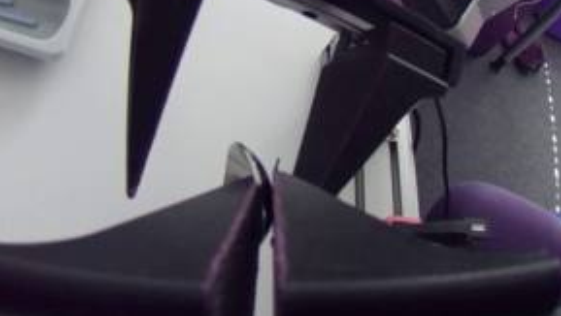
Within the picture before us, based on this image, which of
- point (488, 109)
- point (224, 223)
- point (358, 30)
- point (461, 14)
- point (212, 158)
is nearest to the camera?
point (224, 223)

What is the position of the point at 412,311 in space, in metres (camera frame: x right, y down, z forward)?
(0.013, 0.015, 0.040)

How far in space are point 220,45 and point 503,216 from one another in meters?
0.613

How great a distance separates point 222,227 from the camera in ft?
0.241

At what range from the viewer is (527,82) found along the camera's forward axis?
6.459 feet

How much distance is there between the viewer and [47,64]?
1.175ft

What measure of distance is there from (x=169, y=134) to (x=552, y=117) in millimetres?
2152

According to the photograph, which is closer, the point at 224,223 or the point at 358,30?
the point at 224,223

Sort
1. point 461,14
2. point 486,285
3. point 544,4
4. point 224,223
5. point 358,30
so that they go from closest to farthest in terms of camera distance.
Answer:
point 486,285 < point 224,223 < point 358,30 < point 461,14 < point 544,4

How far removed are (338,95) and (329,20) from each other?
3.2cm

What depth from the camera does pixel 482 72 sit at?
183.9 cm

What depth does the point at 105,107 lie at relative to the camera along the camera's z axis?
36.7 cm

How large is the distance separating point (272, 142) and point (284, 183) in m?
0.313

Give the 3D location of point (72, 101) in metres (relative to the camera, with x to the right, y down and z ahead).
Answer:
(-0.183, -0.044, 0.356)

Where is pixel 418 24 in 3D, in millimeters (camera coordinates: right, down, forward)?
(56, -52, 164)

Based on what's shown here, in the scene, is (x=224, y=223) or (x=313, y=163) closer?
(x=224, y=223)

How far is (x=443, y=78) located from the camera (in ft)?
0.572

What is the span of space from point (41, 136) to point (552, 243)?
866 mm

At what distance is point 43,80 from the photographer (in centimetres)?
35.1

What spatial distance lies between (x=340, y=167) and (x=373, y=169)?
241 mm

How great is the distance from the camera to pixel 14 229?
0.973 ft

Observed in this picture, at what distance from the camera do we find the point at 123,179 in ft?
1.146

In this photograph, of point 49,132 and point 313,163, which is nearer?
point 313,163
